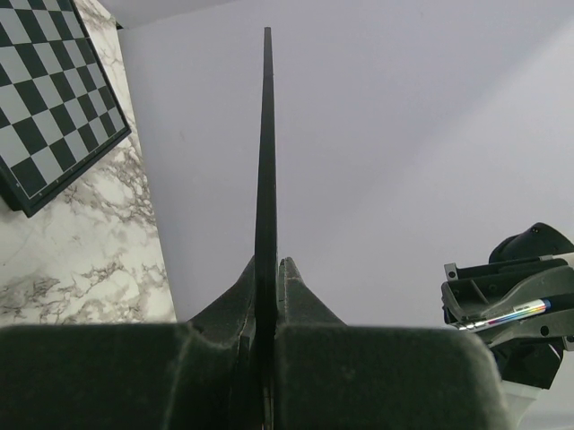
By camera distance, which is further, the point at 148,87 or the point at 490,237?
the point at 148,87

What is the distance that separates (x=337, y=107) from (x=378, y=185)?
18.5cm

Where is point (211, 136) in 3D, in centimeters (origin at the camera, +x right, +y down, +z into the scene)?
(-16.6, -17.6, 74.5)

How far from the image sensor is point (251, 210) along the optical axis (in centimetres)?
73.5

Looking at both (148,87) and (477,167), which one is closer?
(477,167)

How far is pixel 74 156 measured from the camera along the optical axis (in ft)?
1.500

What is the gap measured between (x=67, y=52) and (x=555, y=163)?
873mm

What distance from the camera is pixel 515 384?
382 millimetres

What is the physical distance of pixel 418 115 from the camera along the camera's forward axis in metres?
0.712

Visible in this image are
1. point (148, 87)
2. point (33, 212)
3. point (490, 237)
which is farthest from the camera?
point (148, 87)

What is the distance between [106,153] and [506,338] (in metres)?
0.557

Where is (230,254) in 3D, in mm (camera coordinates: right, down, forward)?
(-124, 74, 736)

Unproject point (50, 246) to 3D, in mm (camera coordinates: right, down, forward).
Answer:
(-282, 33, 410)

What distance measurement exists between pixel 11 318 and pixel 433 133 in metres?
0.727

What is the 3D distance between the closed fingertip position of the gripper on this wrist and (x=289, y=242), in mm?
581

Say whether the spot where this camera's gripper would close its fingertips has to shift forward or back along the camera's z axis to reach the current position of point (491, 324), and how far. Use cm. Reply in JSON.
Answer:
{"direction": "forward", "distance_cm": 9.7}

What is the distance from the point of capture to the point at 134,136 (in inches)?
27.47

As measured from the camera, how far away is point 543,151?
2.266ft

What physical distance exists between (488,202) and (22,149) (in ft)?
2.485

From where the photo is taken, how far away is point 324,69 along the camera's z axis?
2.400 feet

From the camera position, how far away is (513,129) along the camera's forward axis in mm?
696

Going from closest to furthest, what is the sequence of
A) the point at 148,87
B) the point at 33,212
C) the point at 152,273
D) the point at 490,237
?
the point at 33,212 → the point at 152,273 → the point at 490,237 → the point at 148,87

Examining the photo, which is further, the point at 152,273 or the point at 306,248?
the point at 306,248

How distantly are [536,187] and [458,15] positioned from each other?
0.383 m

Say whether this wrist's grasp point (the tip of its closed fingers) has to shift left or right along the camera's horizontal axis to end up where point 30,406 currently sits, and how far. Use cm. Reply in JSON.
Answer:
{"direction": "left", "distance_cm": 1.6}

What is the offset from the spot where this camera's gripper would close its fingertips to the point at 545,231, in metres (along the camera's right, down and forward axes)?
(0.274, -0.006, 0.213)

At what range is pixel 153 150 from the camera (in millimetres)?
749
